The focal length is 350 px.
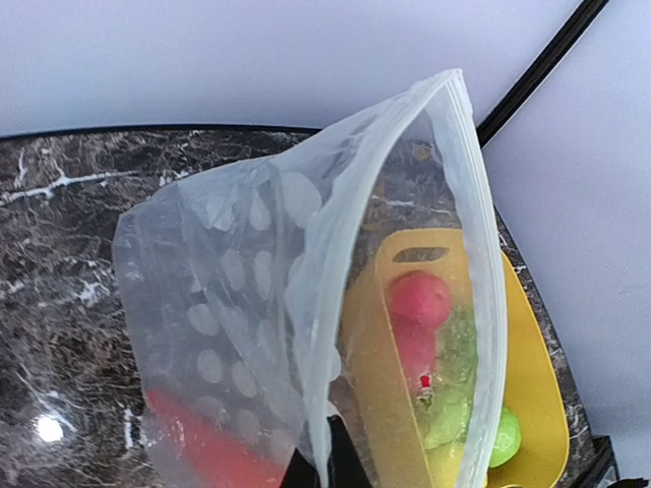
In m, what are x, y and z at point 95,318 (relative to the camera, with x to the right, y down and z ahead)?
(-0.225, 0.074, 0.299)

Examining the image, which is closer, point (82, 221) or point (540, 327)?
point (82, 221)

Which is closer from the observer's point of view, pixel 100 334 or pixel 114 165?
pixel 100 334

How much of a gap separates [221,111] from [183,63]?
0.105 meters

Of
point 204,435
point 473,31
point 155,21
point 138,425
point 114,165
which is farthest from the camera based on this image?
point 473,31

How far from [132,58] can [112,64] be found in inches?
1.14

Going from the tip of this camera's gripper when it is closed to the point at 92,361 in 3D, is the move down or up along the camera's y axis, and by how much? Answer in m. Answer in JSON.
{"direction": "down", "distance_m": 0.059}

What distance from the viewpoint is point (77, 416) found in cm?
24.6

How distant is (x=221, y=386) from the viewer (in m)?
0.238

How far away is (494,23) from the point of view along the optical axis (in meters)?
0.464

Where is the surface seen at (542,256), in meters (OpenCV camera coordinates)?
(0.472, 0.024, 0.626)

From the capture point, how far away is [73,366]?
0.267 metres

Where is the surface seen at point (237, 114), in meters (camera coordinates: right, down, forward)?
(-0.124, -0.205, 0.511)

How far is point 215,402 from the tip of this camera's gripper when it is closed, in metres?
0.177

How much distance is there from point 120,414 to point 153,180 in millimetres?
280

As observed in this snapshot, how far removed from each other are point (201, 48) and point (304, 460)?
472 millimetres

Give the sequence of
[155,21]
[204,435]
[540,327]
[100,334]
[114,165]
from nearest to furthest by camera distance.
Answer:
[204,435] < [100,334] < [155,21] < [114,165] < [540,327]

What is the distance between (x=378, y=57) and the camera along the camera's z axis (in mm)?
489

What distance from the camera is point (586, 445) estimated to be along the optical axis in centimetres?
42.7

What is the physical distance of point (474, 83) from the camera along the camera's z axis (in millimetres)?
586

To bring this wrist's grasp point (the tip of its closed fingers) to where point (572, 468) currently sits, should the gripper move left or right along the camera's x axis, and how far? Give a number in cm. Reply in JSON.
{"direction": "right", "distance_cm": 42.9}

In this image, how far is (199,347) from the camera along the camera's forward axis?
25.9 centimetres

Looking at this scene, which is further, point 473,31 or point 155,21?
point 473,31

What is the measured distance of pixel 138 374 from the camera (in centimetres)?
29.1

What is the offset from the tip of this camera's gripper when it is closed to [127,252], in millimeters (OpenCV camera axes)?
(-201, -46, 237)

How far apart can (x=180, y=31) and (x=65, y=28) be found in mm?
151

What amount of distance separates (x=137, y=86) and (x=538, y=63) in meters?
0.740
